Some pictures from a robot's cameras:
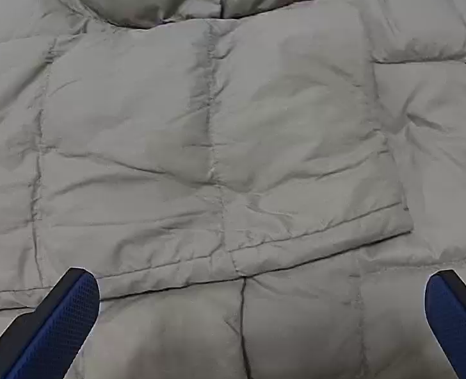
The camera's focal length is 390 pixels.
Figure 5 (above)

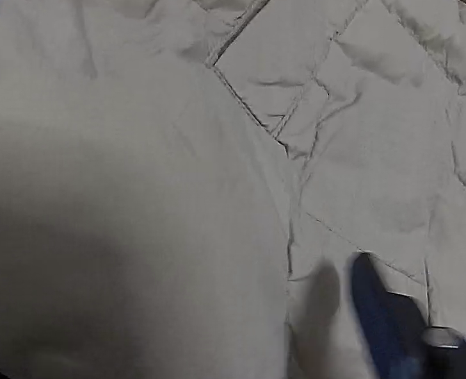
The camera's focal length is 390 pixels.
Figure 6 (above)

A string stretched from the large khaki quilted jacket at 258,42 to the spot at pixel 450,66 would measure 0.139 meters.
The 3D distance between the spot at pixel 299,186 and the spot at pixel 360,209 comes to 0.032 meters.
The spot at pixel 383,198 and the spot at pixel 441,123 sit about 0.071 meters from each other.
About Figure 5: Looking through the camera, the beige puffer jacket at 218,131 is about 0.189 meters away.
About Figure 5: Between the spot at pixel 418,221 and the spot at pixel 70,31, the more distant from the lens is the spot at pixel 70,31.
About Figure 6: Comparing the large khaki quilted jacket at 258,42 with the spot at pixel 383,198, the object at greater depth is the spot at pixel 383,198.
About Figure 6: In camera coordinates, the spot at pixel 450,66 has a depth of 0.199 meters.
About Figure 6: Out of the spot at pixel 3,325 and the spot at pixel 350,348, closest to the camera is the spot at pixel 3,325.
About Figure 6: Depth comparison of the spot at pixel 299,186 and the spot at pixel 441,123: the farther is the spot at pixel 441,123.
